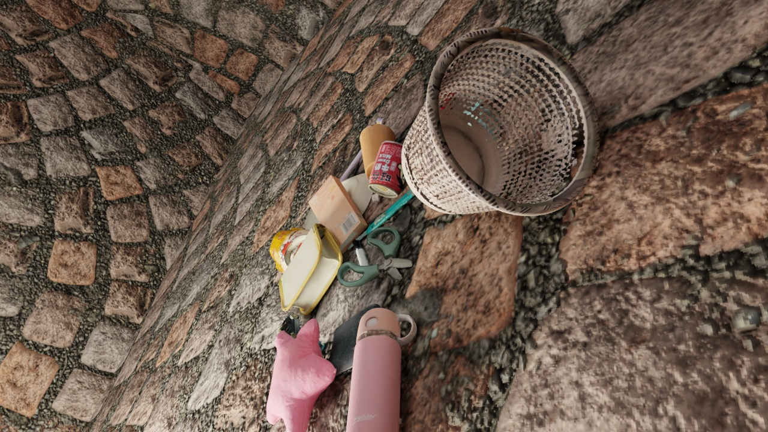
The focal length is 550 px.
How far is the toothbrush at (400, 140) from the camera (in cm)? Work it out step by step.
Edge pixels: (388, 121), (397, 197)
Actual size parallel to the image plane ≈ 15.3 cm
Size in the image = √((397 − 388)² + (197 − 121)²) = 77 px
Depth = focal length × actual size / size in the image = 550 × 15.3 / 77 = 109.3 cm
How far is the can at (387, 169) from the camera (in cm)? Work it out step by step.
Edge pixels: (385, 140), (385, 197)
Actual size parallel to the image plane ≈ 10.9 cm
Size in the image = 197 − 140 = 57 px
Depth = focal length × actual size / size in the image = 550 × 10.9 / 57 = 105.2 cm
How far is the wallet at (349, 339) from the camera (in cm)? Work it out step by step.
Edge pixels: (370, 304), (337, 376)
Actual size parallel to the image plane ≈ 12.5 cm
Size in the image = √((370 − 337)² + (376 − 304)²) = 79 px
Depth = focal length × actual size / size in the image = 550 × 12.5 / 79 = 87.0 cm
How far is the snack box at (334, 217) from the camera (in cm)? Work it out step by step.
Edge pixels: (314, 193), (362, 232)
Actual size parallel to the image plane ≈ 12.9 cm
Size in the image = √((362 − 314)² + (232 − 193)²) = 62 px
Depth = focal length × actual size / size in the image = 550 × 12.9 / 62 = 114.4 cm
